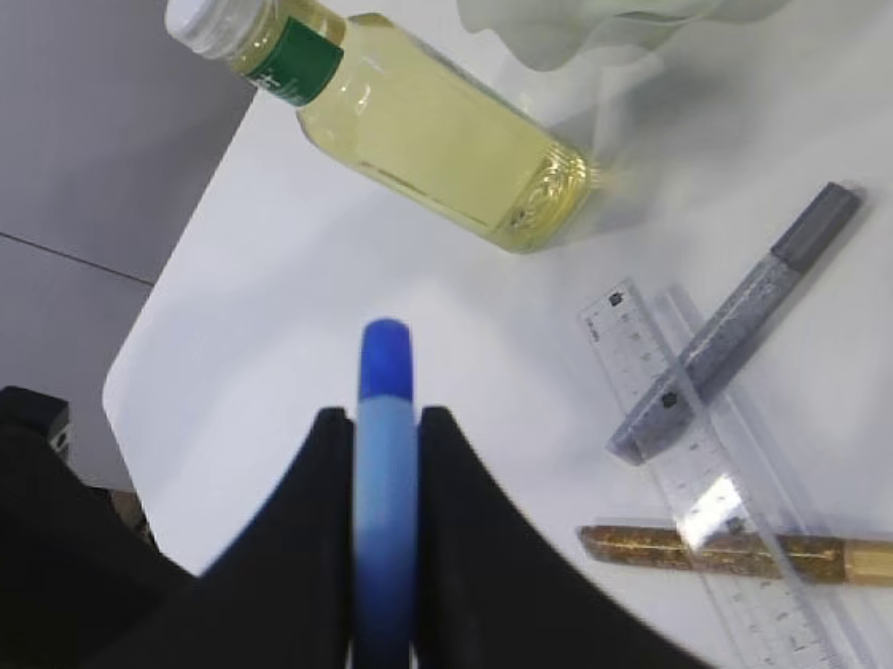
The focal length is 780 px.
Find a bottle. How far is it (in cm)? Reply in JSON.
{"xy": [386, 104], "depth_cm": 32.3}
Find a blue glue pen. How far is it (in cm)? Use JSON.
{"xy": [386, 480], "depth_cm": 8.7}
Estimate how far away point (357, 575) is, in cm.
8.5
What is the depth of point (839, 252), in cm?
28.8
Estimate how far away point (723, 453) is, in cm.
28.5
